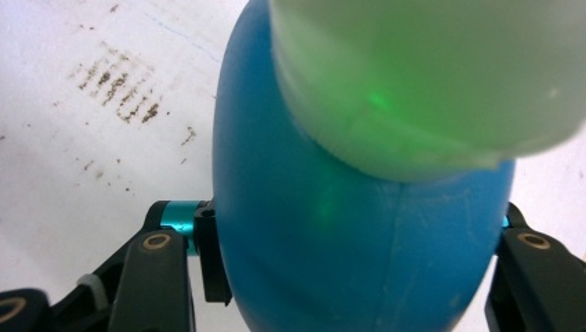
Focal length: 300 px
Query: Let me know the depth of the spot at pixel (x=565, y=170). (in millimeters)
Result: 229 mm
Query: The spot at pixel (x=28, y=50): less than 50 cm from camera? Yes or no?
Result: yes
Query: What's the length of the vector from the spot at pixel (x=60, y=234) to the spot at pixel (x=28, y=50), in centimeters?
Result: 14.0 cm
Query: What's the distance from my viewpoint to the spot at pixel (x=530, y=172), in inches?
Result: 8.9 in
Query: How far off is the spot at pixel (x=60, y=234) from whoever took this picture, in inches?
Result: 7.6 in
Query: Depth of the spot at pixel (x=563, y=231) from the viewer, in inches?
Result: 8.6 in
